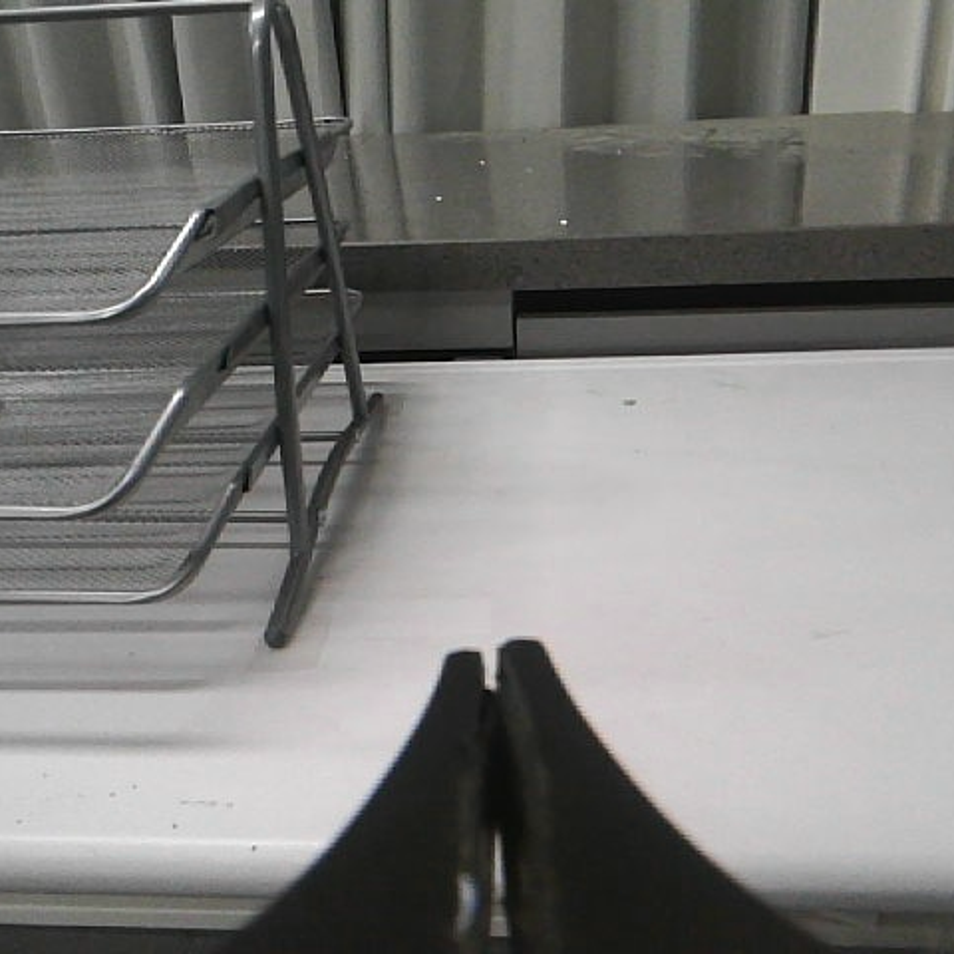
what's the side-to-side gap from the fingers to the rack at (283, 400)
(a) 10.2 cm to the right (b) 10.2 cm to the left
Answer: b
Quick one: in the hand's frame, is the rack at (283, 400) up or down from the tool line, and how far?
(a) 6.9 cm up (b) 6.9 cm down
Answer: b
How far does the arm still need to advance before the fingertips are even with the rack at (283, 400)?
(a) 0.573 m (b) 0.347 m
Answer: b
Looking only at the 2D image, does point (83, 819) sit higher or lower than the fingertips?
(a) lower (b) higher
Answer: a
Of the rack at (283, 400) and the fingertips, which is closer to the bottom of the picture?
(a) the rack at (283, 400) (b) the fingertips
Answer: b
